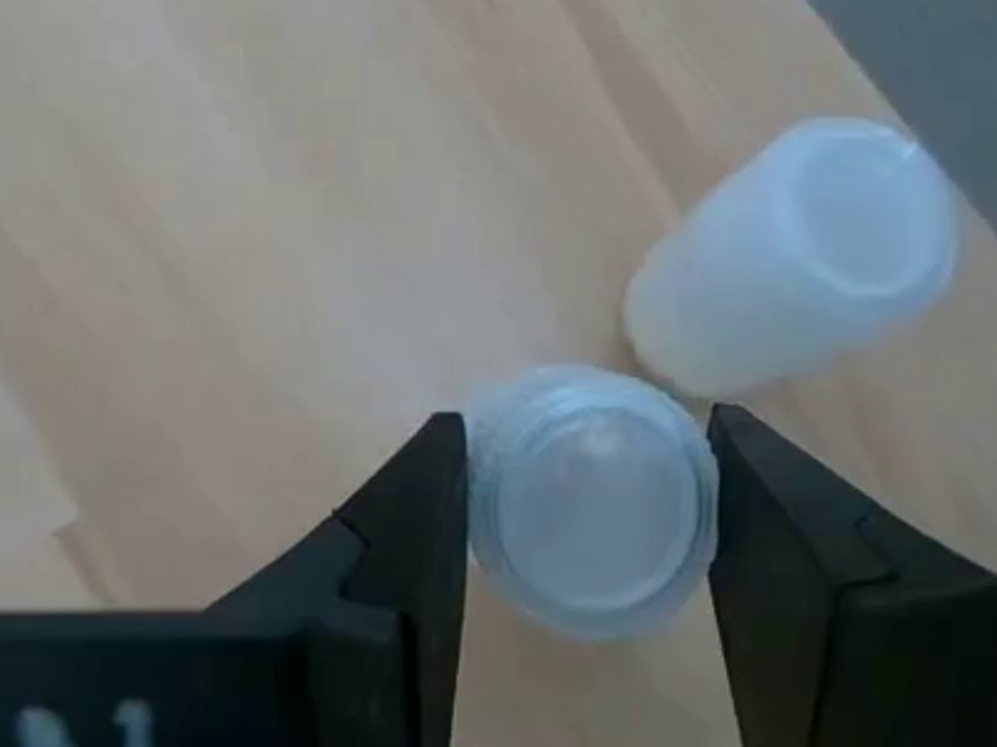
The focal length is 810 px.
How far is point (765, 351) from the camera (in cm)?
12.9
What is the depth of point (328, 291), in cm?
15.9
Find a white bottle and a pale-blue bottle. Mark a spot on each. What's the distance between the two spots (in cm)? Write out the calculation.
White bottle: pixel (792, 256), depth ~ 11.2 cm
Pale-blue bottle: pixel (589, 492), depth ~ 9.4 cm
Difference in the image plane ~ 4.2 cm
Depth difference = 11.2 - 9.4 = 1.8 cm
Distance = sqrt(difference in the image plane**2 + depth difference**2) = sqrt(4.2**2 + 1.8**2) = 4.6 cm
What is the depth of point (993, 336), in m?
0.18
